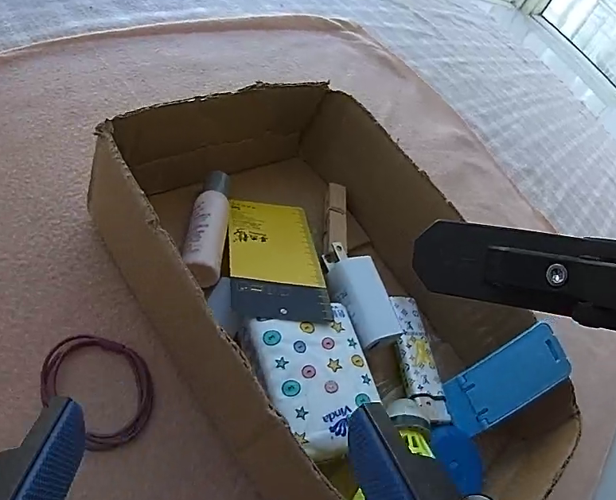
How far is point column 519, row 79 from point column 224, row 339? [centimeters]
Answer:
80.6
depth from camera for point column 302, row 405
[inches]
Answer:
7.9
